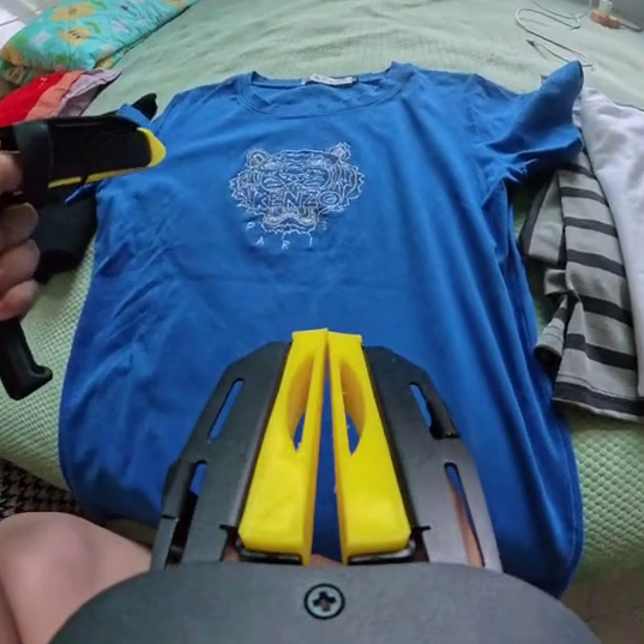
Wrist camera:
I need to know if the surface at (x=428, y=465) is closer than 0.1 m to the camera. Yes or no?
Yes
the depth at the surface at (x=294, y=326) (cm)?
23.7 cm
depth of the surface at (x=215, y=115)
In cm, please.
34.6 cm
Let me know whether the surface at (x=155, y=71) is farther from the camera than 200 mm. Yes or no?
Yes
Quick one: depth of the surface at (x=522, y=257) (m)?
0.226 m
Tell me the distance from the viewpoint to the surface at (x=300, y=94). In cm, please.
34.1 cm
